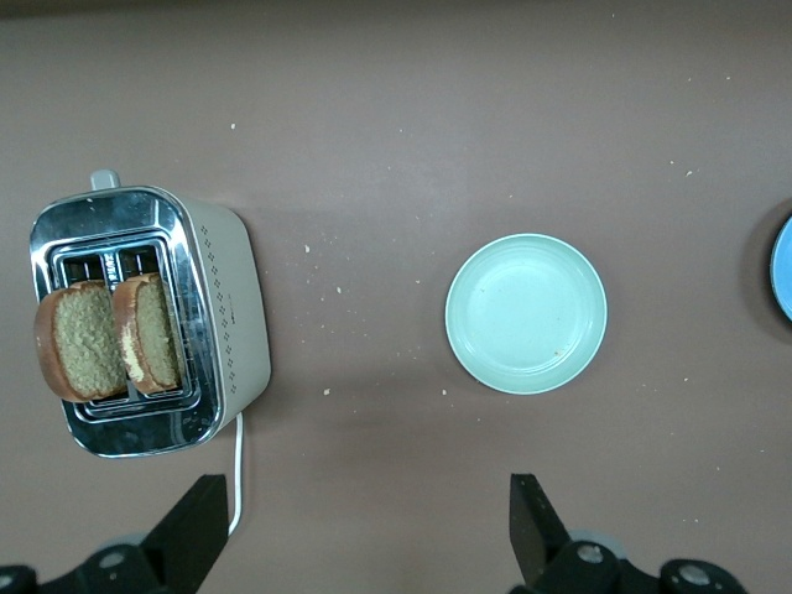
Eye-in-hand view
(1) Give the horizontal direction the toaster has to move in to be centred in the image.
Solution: right
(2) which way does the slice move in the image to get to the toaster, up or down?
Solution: up
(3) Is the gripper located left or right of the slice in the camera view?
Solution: right
